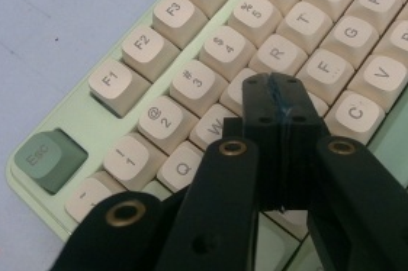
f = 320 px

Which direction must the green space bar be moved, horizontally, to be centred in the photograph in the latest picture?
Left
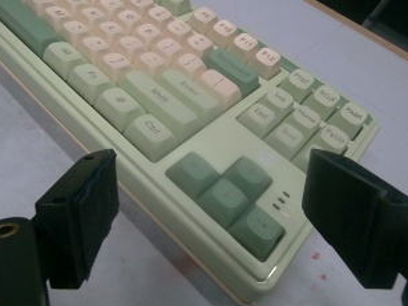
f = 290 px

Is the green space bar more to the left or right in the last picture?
Left
